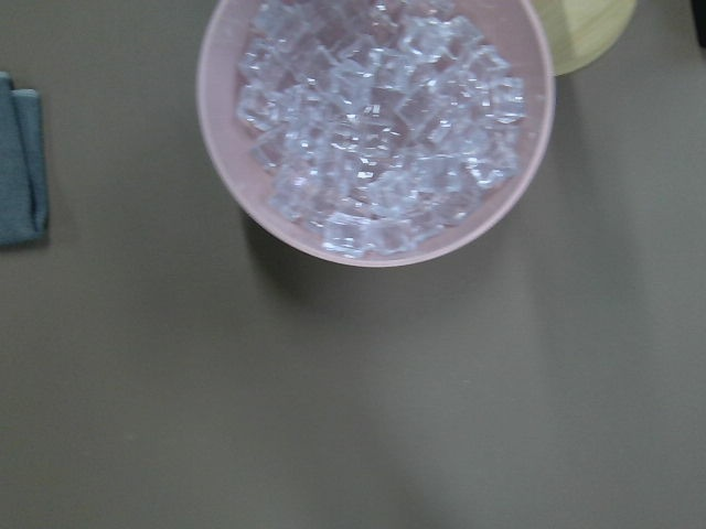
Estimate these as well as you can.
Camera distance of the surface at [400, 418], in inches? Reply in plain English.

In this image, the depth of the surface at [400, 418] is roughly 15.1 in.

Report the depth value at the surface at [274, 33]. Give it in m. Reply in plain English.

Along the camera's viewing axis, the surface at [274, 33] is 0.325 m out.

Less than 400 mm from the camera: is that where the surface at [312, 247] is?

yes

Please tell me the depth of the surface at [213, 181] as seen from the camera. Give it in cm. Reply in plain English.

The depth of the surface at [213, 181] is 38.7 cm.

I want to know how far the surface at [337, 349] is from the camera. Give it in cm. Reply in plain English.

Measured from the camera, the surface at [337, 349] is 38.4 cm away.

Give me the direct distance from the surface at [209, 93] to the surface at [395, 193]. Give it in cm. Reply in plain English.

The distance of the surface at [209, 93] from the surface at [395, 193] is about 12.7 cm.

